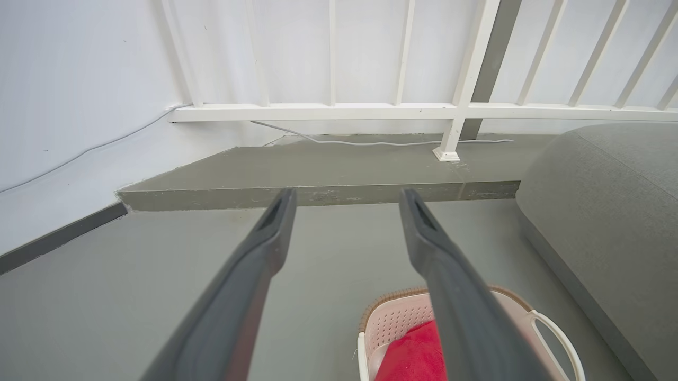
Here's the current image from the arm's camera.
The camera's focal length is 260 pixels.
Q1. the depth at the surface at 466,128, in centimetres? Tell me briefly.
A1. From the lens, the surface at 466,128 is about 101.9 centimetres away.

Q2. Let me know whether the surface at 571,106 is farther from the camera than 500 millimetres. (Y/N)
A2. Y

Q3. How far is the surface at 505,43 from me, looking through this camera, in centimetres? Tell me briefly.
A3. The surface at 505,43 appears at a camera distance of 85.8 centimetres.

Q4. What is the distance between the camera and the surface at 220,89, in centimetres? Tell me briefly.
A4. The surface at 220,89 is at a depth of 81.0 centimetres.

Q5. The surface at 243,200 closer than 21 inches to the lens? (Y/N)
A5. N

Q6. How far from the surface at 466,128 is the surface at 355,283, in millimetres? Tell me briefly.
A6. The distance separating the surface at 355,283 and the surface at 466,128 is roughly 769 millimetres.

